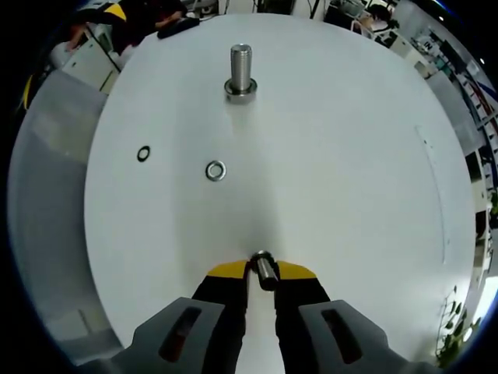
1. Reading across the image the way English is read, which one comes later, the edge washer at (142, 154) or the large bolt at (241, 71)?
the large bolt
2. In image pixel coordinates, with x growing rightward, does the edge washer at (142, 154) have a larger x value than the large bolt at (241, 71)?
no
